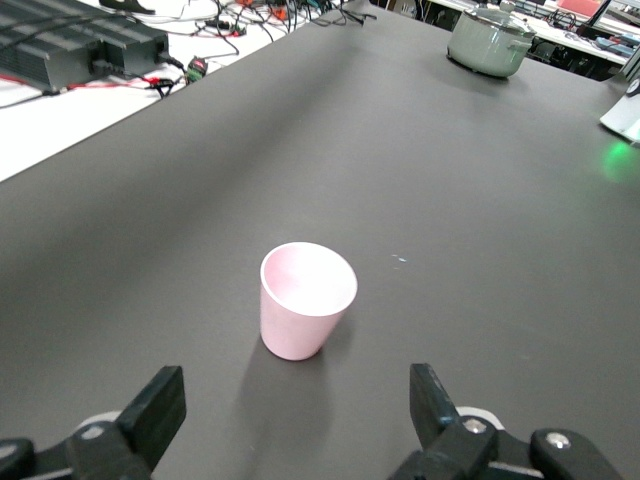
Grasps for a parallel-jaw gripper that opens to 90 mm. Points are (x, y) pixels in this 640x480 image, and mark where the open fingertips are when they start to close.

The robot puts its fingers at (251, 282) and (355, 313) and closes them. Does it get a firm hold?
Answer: Yes

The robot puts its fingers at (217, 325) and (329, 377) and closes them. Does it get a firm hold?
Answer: No

